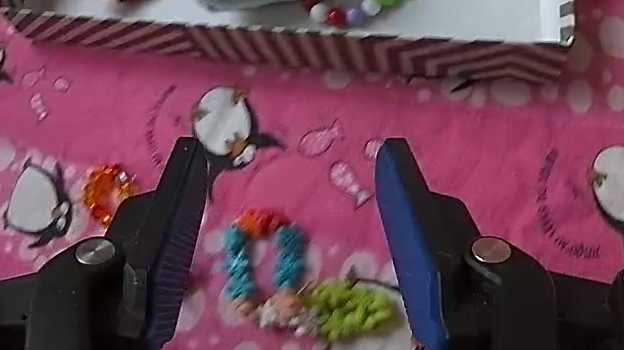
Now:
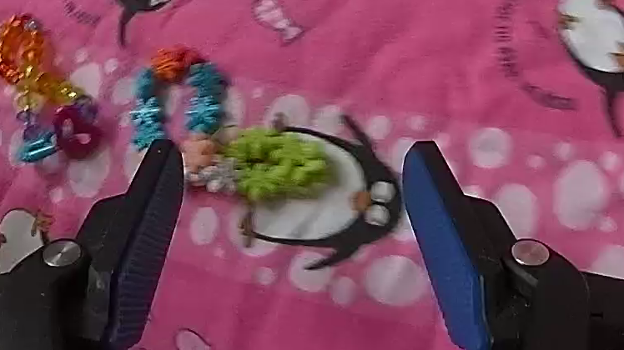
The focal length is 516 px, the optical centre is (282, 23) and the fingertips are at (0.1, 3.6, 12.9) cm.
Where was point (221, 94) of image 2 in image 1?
[302, 252]
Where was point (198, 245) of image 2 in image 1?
out of view
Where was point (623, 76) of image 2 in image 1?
out of view
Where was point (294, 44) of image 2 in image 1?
[364, 207]
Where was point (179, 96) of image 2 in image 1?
[265, 250]
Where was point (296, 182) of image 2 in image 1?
[367, 327]
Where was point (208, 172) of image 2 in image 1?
[295, 321]
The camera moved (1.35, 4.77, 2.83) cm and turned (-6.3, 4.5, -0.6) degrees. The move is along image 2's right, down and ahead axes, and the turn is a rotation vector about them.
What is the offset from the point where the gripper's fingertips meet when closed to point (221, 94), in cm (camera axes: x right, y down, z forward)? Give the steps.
Same point in image 1: (302, 252)
Lens distortion: too large to triangulate
Depth by eye ≈ 18.6 cm
Right of the camera = (x - centre x) · depth / focal length = (221 - 282) · 18.6 / 516 = -2.2 cm
Down from the camera = (y - centre y) · depth / focal length = (94 - 23) · 18.6 / 516 = 2.6 cm
Offset = (right, down, depth) - fingertips = (-2.2, 2.6, 18.6) - (0.1, 3.6, 12.9) = (-2.3, -1.0, 5.7) cm
Would the fingertips close on that exact spot? no
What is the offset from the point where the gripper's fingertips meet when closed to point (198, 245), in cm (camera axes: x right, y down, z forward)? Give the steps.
Same point in image 1: out of view, so can't triangulate
Depth by eye ≈ 16.1 cm
Right of the camera ≈ -2.8 cm
Down from the camera ≈ 7.5 cm
Offset = (right, down, depth) - fingertips = (-2.8, 7.5, 16.1) - (0.1, 3.6, 12.9) = (-2.9, 3.9, 3.2) cm
Would the fingertips close on that exact spot? no
